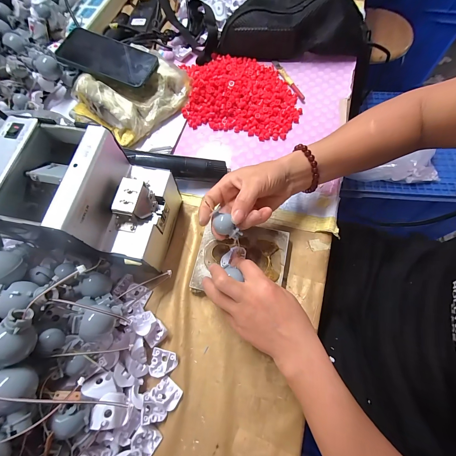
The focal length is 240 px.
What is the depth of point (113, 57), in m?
0.415
